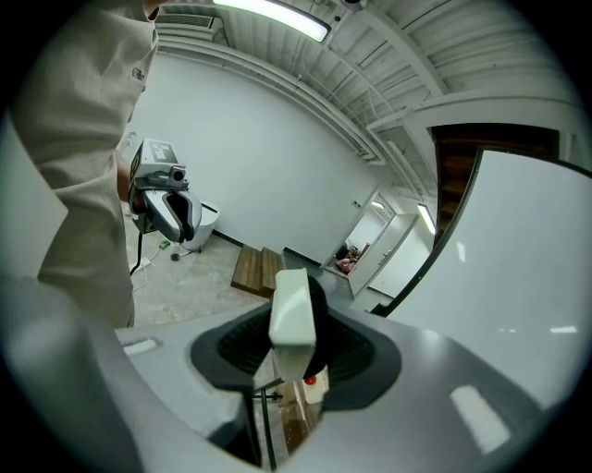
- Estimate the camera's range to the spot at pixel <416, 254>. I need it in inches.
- 132 inches
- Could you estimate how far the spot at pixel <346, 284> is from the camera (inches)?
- 117 inches
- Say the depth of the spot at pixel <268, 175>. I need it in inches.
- 81 inches
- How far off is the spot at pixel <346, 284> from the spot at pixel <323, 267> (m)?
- 0.69 meters
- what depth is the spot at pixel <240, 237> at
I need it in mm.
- 2340 millimeters
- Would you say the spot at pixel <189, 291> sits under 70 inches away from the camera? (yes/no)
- yes
